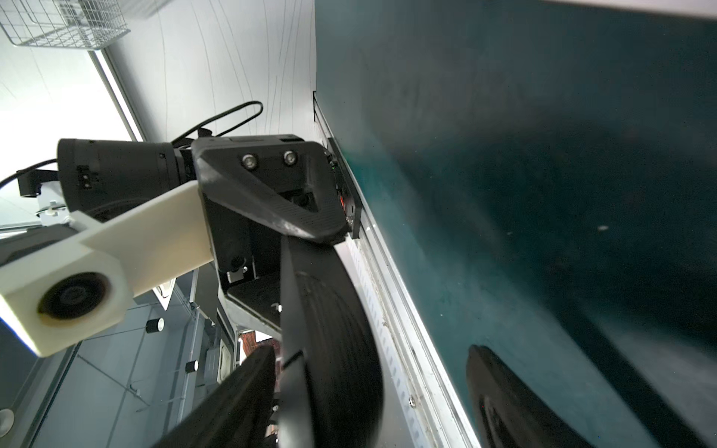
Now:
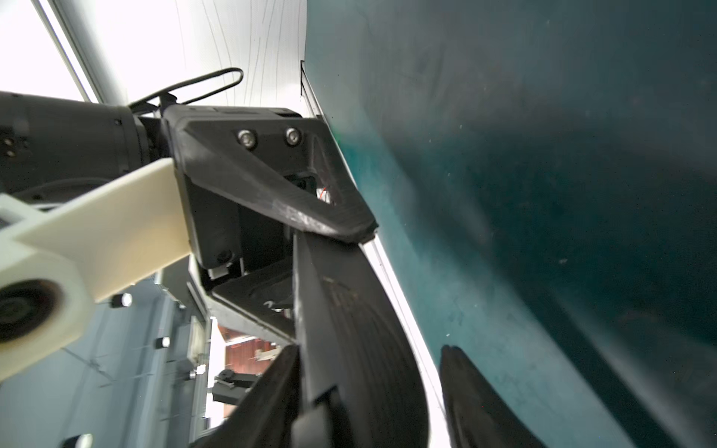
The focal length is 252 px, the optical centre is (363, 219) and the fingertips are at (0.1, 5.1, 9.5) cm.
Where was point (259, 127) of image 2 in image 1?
[261, 151]
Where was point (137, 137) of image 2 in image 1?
[176, 166]
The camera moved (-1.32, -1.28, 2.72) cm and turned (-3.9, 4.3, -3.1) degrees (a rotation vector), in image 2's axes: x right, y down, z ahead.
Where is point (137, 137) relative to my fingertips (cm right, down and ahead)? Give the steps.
Same point in image 1: (176, 166)
Lens distortion: small
Corrected for the turn = (176, 166) rotated by (3.9, -4.3, 3.1) degrees = (145, 132)
Shift in x = 145 - 137 = 8 px, too small to triangulate
Estimated depth: about 15.1 cm
Right of the camera: about -13.6 cm
Down from the camera: about -4.6 cm
From the fingertips = (right, down, depth) - fingertips = (-13.6, -4.6, 15.1) - (0.1, 5.1, 9.5) = (-13.7, -9.7, 5.6) cm
Would the fingertips close on that exact spot? no
